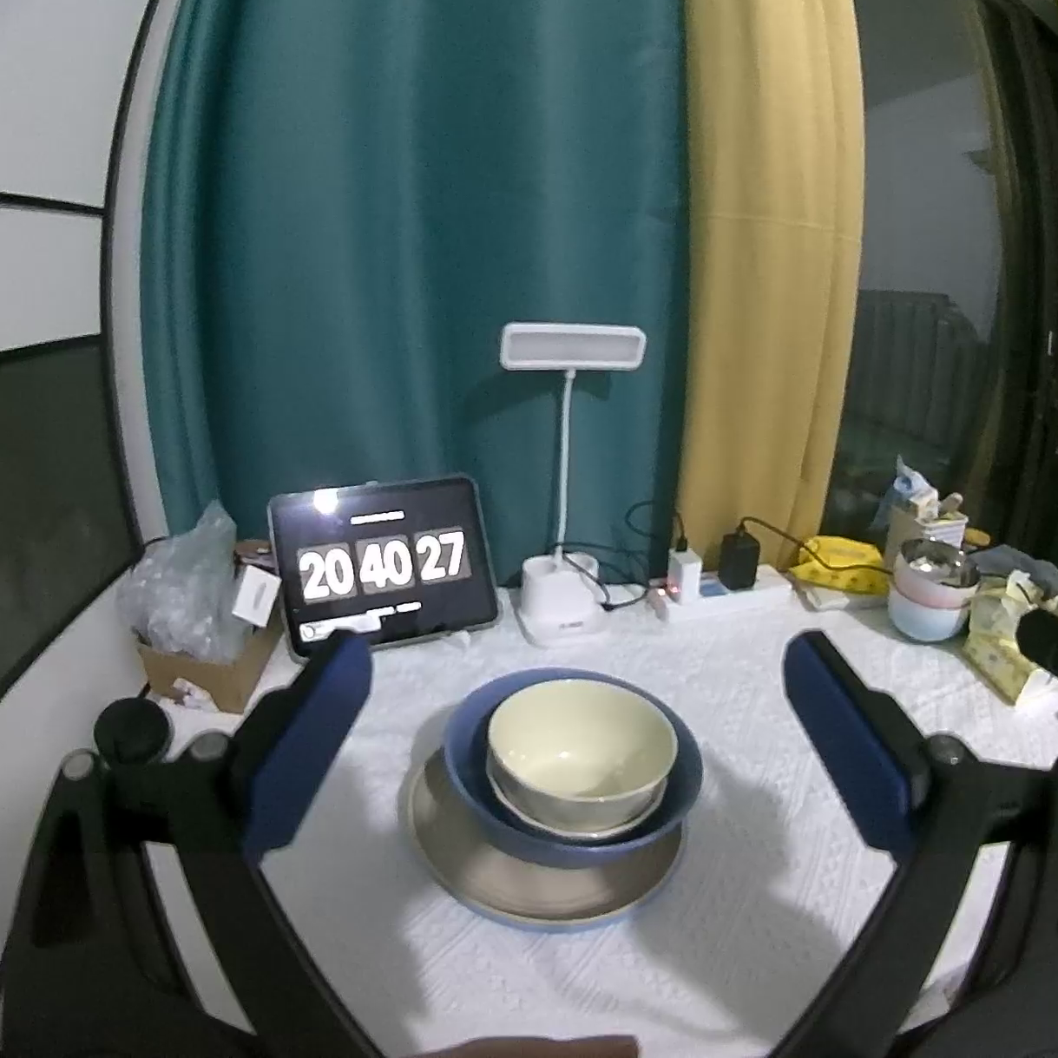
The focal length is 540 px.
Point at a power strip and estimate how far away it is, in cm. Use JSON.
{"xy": [772, 589], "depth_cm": 65.8}
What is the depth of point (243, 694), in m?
0.415
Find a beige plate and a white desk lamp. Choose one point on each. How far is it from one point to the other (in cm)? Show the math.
Beige plate: at (487, 879), depth ~ 28.9 cm
White desk lamp: at (559, 597), depth ~ 61.2 cm
Gap in the image plane ~ 14.7 cm
Depth gap = 61.2 - 28.9 = 32.3 cm
Distance = sqrt(gap in the image plane**2 + depth gap**2) = sqrt(14.7**2 + 32.3**2) = 35.5 cm
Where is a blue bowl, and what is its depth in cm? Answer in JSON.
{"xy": [468, 731], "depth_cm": 31.6}
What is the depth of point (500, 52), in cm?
44.9
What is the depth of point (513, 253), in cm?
54.5
